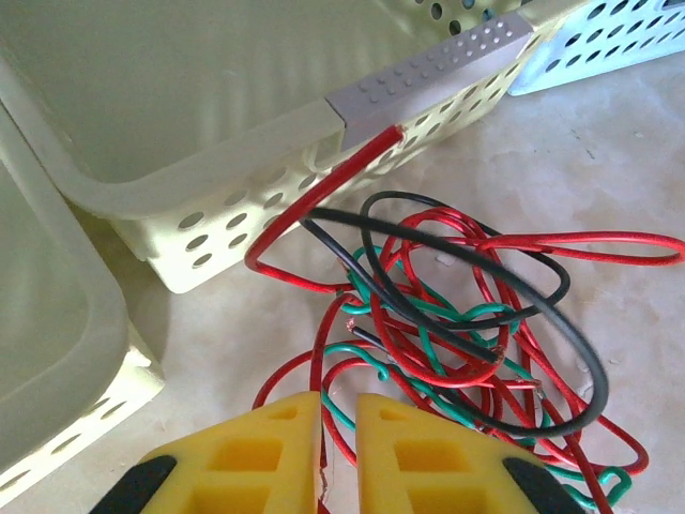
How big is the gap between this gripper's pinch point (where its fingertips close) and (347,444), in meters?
0.062

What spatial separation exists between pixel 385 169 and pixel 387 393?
10.0 centimetres

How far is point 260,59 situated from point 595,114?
19.5 cm

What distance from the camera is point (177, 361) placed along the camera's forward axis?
155 mm

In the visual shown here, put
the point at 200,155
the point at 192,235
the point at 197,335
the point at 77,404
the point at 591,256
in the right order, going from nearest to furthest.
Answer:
the point at 77,404 < the point at 200,155 < the point at 192,235 < the point at 197,335 < the point at 591,256

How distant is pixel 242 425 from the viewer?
0.074m

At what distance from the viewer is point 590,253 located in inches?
7.10

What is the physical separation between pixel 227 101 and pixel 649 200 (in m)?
0.225

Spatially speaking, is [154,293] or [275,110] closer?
[154,293]

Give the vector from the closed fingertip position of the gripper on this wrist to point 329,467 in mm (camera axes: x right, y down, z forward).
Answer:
(-3, 39, 54)

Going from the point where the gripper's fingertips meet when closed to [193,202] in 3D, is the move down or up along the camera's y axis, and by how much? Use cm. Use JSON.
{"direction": "up", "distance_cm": 4.7}

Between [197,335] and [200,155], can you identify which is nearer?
[200,155]

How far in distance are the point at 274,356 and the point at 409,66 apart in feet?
0.361

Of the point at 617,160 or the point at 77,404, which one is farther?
the point at 617,160

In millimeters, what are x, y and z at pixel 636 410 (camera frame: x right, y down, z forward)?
(125, 62, 172)

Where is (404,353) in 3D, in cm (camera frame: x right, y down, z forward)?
(2.4, 3.3, 14.7)

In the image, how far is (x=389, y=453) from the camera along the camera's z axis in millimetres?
66

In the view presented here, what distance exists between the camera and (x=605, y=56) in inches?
9.15

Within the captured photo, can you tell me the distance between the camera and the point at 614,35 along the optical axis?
21.5cm

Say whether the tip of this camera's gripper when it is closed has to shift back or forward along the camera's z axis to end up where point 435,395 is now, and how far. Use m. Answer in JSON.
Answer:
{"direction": "forward", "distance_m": 0.052}

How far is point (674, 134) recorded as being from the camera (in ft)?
0.810

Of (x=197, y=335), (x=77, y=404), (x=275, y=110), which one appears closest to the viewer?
(x=77, y=404)

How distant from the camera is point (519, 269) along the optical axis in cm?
19.3

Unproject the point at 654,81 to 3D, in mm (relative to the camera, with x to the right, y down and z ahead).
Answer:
(203, -114, 265)

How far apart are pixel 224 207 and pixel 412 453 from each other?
0.086 m

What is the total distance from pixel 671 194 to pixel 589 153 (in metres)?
0.049

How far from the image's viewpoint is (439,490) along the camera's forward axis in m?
0.059
